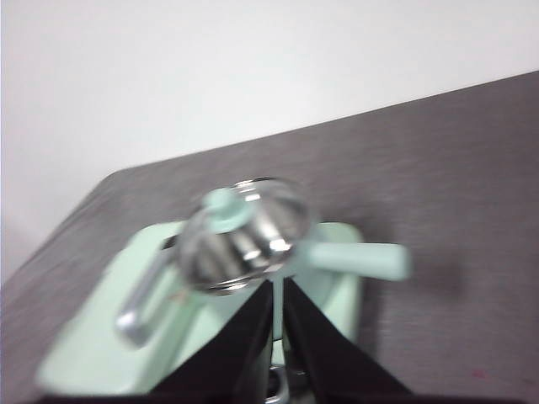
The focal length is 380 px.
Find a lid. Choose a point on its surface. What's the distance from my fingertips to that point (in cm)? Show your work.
Where the fingertips would meet: at (279, 291), depth ≈ 12.3 cm
Lid: at (242, 233), depth ≈ 37.3 cm
Ahead = object depth - fingertip depth = 37.3 - 12.3 = 25.0 cm
Right of the fingertips ≈ -3.5 cm
Down from the fingertips ≈ 0.3 cm
Distance = sqrt(ahead^2 + right^2 + down^2) = sqrt(25.0^2 + (-3.5)^2 + 0.3^2) = 25.2 cm
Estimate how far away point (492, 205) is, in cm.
46.3
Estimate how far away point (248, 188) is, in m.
0.429
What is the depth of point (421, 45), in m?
0.662
